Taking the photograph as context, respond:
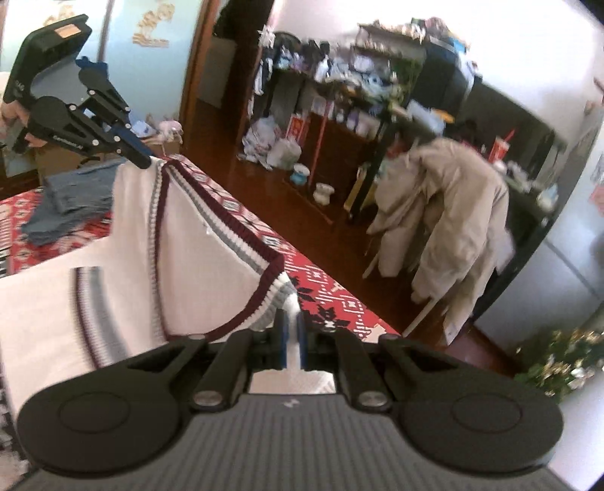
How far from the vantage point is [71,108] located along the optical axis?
0.192 metres

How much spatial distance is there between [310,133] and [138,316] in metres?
1.729

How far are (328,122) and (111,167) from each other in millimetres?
1447

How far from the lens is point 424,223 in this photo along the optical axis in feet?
3.036

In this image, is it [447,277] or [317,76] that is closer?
[447,277]

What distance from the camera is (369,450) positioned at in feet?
0.130

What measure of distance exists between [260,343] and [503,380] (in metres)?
0.076

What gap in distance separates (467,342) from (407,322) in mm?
395

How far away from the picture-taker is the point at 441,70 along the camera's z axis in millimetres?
1084

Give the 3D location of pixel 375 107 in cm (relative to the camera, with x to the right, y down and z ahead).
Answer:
(49.4, -82.1, 142.6)

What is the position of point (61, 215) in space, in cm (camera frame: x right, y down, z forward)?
(-40.4, -6.0, 36.9)

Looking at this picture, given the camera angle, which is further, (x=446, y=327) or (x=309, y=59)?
(x=309, y=59)

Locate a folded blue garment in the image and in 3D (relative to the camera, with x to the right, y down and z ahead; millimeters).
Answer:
(72, 196), at (-408, -98, 400)

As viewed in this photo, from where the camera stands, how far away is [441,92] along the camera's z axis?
113.0 centimetres

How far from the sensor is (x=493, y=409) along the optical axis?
0.042 meters

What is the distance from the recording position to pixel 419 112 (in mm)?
1170

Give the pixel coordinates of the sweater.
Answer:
(196, 264)

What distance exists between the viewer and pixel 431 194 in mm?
836

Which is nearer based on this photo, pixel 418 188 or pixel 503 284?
pixel 418 188
